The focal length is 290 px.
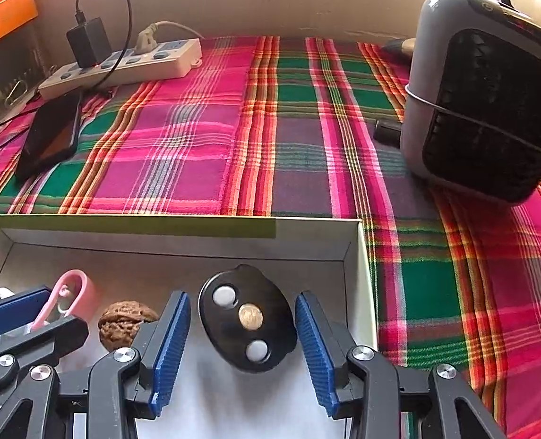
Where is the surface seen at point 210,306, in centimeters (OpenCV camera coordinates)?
(-2.4, 3.6, 11.3)

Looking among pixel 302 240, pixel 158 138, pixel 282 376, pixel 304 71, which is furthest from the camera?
pixel 304 71

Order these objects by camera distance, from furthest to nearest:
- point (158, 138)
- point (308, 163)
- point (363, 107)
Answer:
point (363, 107), point (158, 138), point (308, 163)

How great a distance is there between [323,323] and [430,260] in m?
0.09

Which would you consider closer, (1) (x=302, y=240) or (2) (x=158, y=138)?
(1) (x=302, y=240)

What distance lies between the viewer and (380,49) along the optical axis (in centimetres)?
34.4

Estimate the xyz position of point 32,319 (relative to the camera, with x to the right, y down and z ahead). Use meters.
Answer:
(-0.129, 0.055, 0.112)

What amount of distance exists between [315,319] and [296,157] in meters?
0.13

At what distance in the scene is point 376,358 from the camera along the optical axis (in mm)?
76

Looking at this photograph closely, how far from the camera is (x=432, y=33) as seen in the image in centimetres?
11.4

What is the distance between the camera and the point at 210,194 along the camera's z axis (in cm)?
18.1

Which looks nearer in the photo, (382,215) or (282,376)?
(282,376)

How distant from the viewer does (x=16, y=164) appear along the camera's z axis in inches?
8.75

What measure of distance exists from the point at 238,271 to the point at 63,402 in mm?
89

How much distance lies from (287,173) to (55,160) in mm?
211

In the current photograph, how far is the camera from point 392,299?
0.14 m

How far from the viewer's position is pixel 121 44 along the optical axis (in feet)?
1.27

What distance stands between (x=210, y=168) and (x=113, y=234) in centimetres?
8.3

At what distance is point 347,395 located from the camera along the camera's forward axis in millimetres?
67

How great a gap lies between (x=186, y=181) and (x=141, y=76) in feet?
0.66

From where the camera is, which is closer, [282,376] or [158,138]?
[282,376]

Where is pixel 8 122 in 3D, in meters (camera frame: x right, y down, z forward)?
(-0.413, -0.163, 0.304)

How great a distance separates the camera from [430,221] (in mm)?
165
